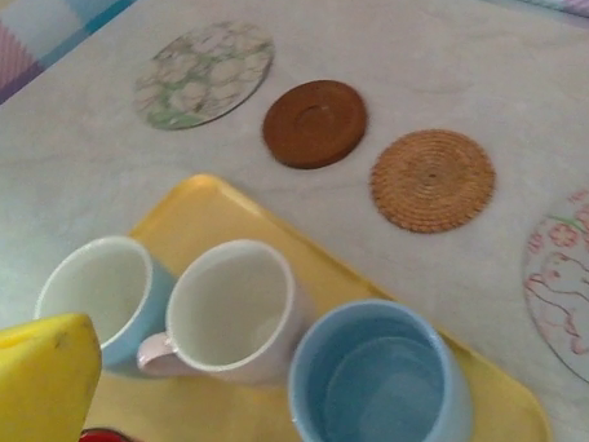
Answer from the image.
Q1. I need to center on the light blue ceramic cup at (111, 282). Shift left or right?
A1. Left!

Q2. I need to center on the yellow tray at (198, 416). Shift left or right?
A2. Left!

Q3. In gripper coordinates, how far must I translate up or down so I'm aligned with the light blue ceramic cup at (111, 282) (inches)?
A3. It's 7.3 in down in the gripper's frame.

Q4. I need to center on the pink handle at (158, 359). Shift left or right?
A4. Left!

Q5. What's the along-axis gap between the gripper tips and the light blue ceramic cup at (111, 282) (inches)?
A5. I'd say 8.9 in.

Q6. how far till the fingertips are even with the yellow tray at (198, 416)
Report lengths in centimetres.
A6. 17.5 cm forward.

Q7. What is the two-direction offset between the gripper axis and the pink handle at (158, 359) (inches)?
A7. Shift 4.5 in left and 7.2 in down.

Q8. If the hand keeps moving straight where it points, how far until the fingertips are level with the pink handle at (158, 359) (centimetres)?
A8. About 15.4 cm along the axis.

